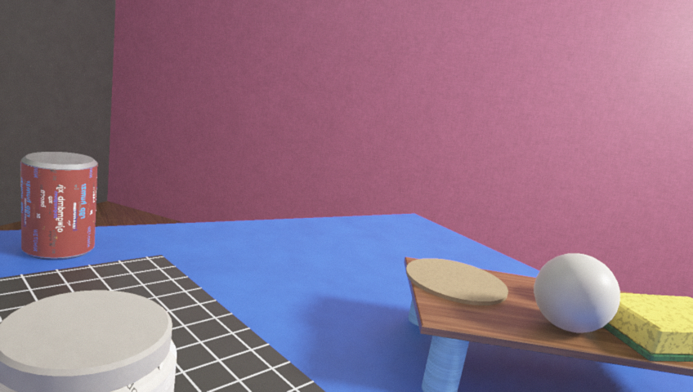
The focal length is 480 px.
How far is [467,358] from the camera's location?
475mm

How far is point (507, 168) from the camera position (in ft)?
8.938

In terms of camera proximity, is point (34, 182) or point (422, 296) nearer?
point (422, 296)

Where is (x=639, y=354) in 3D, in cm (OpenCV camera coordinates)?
(23.9, 13.0, 39.5)

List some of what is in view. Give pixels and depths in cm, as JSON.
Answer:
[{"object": "sponge", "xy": [655, 326], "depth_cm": 38.5}, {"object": "can", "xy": [58, 205], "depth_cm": 52.3}, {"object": "ball", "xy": [577, 292], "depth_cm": 38.6}, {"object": "coaster", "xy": [457, 282], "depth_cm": 47.6}]

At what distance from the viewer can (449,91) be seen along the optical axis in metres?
2.753

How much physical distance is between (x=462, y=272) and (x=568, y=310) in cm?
13.0

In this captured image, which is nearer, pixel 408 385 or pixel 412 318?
pixel 408 385

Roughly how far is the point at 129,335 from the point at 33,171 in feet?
1.183

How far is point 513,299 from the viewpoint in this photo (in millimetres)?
467

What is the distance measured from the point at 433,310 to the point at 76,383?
281mm

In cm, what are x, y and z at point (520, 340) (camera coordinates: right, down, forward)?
(14.0, 11.6, 38.7)

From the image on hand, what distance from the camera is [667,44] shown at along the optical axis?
7.805ft

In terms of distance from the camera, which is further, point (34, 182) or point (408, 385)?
point (34, 182)

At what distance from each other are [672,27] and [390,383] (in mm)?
2678

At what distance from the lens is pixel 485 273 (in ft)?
1.678

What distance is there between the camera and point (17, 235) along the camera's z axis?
588 millimetres

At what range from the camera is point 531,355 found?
50.0 centimetres
